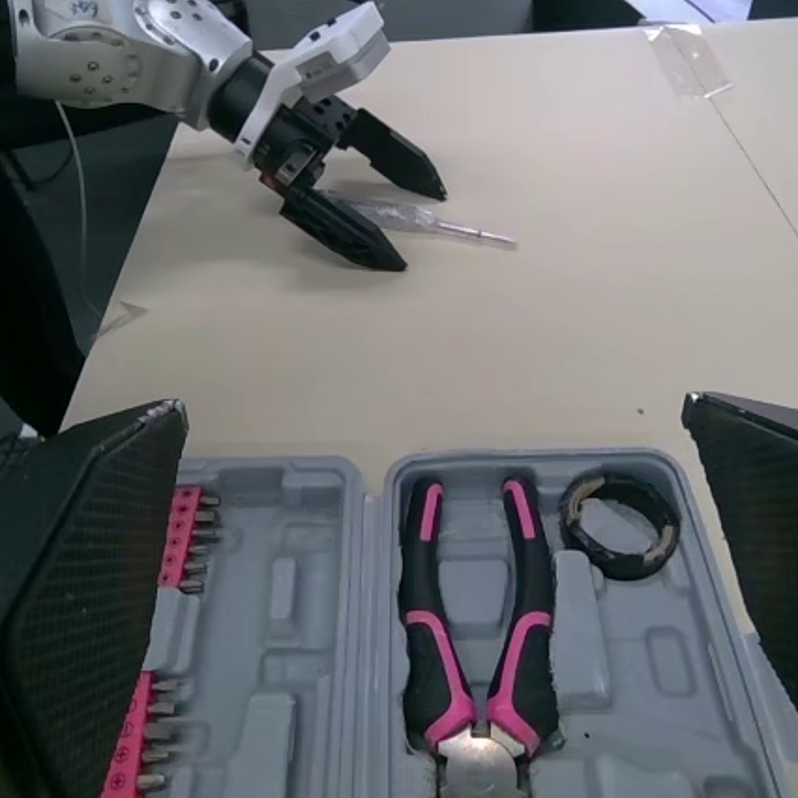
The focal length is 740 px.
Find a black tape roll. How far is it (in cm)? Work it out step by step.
Position in the image: (634, 493)
Edge pixels: (569, 485), (666, 560)
Span in the image = √((666 - 569)² + (560 - 485)²) = 123 px
Actual span ≈ 4.5 cm
Distance from the camera = focal length × actual span / span in the image = 740 × 4.5 / 123 = 27.1 cm
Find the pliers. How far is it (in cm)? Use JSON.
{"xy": [484, 765], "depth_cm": 22.8}
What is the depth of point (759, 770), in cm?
22.0
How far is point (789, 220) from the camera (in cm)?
44.3
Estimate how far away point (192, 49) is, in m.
0.40
